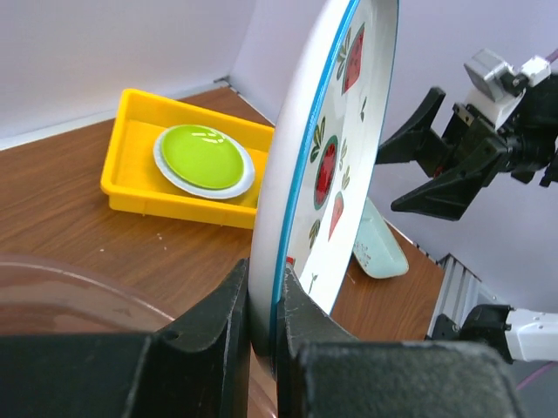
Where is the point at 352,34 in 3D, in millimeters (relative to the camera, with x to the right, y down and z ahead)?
(31, -82, 156)

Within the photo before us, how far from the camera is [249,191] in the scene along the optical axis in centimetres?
66.0

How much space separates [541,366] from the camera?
2.247 feet

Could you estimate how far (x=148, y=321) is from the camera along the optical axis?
30.1cm

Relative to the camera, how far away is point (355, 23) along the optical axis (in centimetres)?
15.5

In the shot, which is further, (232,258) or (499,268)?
(499,268)

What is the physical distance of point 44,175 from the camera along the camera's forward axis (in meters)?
0.496

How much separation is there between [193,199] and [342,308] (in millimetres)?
311

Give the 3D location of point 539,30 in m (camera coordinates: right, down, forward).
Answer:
(0.430, -0.306, 0.568)

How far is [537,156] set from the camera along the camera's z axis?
39.5cm

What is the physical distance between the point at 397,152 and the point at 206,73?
1.850ft

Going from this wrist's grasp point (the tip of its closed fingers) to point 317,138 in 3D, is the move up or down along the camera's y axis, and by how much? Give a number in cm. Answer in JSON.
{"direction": "up", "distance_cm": 5.8}

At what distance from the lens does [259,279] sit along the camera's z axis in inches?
3.90

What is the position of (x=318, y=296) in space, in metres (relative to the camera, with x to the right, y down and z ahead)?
(0.024, 0.060, 0.239)

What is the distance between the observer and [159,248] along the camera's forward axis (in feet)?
1.662

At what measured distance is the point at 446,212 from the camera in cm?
39.2

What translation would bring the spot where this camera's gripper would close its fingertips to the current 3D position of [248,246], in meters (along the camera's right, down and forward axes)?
(-0.054, 0.035, 0.432)

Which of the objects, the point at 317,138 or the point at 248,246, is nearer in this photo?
the point at 317,138

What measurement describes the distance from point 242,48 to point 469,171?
70.9 centimetres

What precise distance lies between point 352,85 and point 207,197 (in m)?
0.406

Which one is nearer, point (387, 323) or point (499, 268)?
point (387, 323)

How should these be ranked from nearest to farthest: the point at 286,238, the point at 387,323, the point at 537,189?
the point at 286,238 → the point at 387,323 → the point at 537,189

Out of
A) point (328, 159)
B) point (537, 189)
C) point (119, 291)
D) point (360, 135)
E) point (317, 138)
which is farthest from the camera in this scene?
point (537, 189)

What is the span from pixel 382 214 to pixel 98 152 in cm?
64.5

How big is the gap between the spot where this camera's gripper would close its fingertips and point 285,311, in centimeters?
5.9

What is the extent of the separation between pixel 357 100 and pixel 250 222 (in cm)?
39.0

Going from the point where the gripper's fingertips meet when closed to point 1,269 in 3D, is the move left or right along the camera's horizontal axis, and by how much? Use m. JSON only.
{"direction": "left", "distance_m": 0.214}
